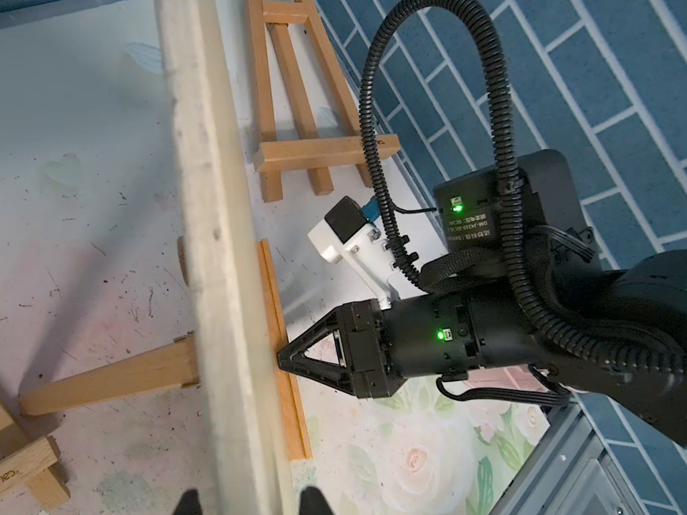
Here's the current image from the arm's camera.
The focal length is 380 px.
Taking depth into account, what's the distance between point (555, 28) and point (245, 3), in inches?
Around 13.7 in.
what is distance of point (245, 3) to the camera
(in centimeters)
Around 48.8 cm.
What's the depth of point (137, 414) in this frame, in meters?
Around 0.310 m.
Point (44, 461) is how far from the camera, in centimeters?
Around 22.9 cm.
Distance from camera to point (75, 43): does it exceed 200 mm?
Yes.
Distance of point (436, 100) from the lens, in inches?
Around 23.2 in.
